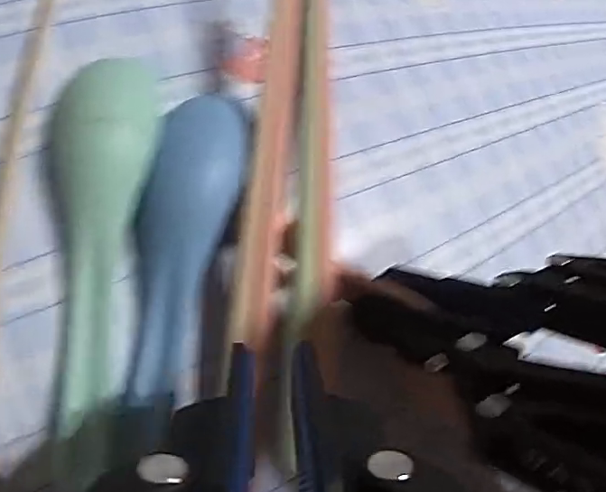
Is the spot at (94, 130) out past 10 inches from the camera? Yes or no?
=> no
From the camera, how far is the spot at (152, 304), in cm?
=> 17.0 centimetres
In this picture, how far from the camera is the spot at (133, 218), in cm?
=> 17.7 centimetres
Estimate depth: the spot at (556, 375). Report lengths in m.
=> 0.142 metres
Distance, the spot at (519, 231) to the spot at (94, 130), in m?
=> 0.209 metres
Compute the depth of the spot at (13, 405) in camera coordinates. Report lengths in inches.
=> 5.8 inches
